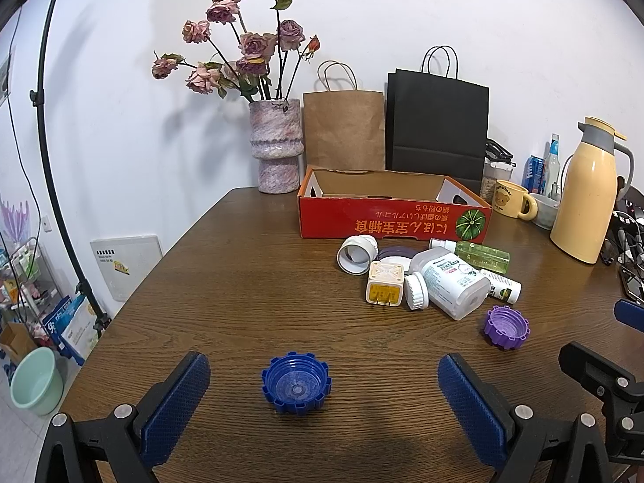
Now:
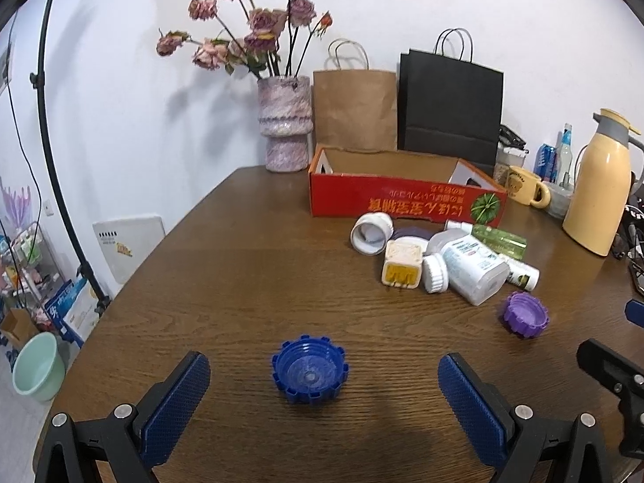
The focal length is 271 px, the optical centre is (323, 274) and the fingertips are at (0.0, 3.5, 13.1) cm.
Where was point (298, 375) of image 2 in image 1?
[286, 388]
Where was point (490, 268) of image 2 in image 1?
[470, 285]
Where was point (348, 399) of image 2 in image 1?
[332, 410]
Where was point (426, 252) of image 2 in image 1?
[408, 271]
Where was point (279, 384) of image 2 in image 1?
[268, 396]
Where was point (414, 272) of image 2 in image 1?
[396, 291]
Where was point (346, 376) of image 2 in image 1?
[329, 389]
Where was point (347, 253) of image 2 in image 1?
[334, 273]
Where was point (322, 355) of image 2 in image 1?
[308, 369]
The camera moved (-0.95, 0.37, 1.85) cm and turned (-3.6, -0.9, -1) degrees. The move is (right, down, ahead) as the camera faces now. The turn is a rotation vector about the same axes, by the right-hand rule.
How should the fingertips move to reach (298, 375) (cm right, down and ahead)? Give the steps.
Same point in image 1: (286, 388)
Lens distortion: small
Corrected for the turn = (286, 388) rotated by (3.6, 0.9, 1) degrees = (289, 368)
Parallax in x = 289 - 298 = -9 px, too small to triangulate
Estimated depth ≈ 18.4 cm
Right of the camera ≈ -1.7 cm
Down from the camera ≈ 7.2 cm
From the fingertips = (right, down, depth) - fingertips = (-1.7, 7.2, 18.4) - (0.0, 3.5, 13.1) = (-1.7, 3.7, 5.3) cm
If I closed now, would that point be between the fingertips? no
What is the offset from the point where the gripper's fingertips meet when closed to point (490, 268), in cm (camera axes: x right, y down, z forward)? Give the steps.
Same point in image 1: (470, 285)
Lens distortion: too large to triangulate
Estimated depth ≈ 23.4 cm
Right of the camera ≈ 16.8 cm
Down from the camera ≈ -0.5 cm
From the fingertips = (right, down, depth) - fingertips = (16.8, -0.5, 23.4) - (0.0, 3.5, 13.1) = (16.8, -4.0, 10.3) cm
If I closed now, would that point be between the fingertips? no
